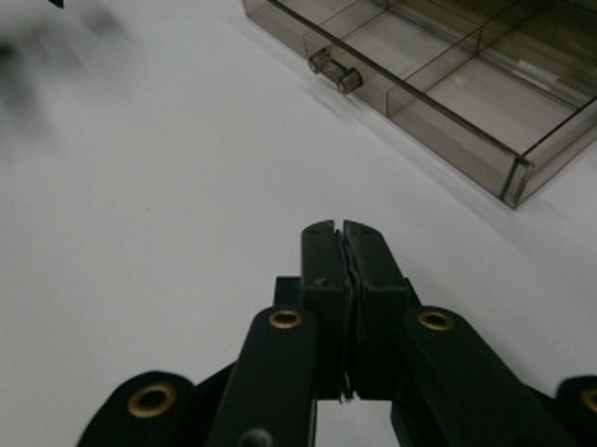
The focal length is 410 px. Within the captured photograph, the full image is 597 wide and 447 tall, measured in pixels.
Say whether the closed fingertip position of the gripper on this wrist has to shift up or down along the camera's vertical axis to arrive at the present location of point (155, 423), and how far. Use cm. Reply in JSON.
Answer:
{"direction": "down", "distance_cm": 1.9}

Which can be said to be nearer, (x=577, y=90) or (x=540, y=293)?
(x=540, y=293)

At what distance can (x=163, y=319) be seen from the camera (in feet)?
0.58

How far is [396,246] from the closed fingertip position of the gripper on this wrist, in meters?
0.07

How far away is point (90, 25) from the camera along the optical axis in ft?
1.08

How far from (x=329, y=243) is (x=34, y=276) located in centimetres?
18.0

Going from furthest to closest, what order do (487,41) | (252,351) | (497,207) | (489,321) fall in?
(487,41)
(497,207)
(489,321)
(252,351)

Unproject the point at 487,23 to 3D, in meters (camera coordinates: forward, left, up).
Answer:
(0.221, -0.103, 0.110)

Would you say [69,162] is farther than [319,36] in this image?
Yes

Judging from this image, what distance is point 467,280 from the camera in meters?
0.16

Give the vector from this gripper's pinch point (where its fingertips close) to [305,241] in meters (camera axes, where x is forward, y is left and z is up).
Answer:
(-0.020, 0.007, 0.002)

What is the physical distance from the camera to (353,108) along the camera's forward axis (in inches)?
8.80

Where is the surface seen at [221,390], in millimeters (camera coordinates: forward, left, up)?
(66, 13, -27)

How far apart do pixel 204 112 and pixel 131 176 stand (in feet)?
0.19

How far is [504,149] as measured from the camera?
0.509ft

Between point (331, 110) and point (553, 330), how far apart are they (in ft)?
0.49

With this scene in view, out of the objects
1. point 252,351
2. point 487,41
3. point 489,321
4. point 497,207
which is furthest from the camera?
point 487,41

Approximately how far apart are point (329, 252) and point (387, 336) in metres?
0.02

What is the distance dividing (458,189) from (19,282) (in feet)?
0.72

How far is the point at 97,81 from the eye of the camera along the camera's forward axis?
11.19 inches

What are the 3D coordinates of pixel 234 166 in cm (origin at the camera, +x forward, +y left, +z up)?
(21.7, 3.4, 3.0)

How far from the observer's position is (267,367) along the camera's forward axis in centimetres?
5.8

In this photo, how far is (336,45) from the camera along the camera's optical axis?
0.21 meters

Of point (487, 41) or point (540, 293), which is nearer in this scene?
point (540, 293)

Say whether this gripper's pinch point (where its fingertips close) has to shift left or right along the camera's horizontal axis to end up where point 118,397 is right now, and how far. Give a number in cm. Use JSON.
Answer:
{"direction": "left", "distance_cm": 3.3}

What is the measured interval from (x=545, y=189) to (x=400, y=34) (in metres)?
0.13

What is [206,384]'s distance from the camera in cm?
6.4
